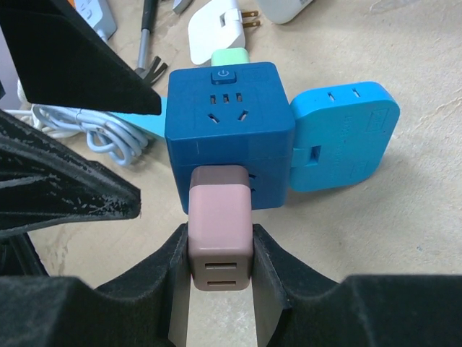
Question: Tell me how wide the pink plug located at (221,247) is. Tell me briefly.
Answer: Somewhere near 2.5cm.

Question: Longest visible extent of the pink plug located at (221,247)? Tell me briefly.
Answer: It comes to about 5.3cm.

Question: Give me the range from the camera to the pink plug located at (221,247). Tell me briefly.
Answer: I'd estimate 11.7cm.

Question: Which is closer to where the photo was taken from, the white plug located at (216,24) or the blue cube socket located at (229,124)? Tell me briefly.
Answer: Pretty sure it's the blue cube socket.

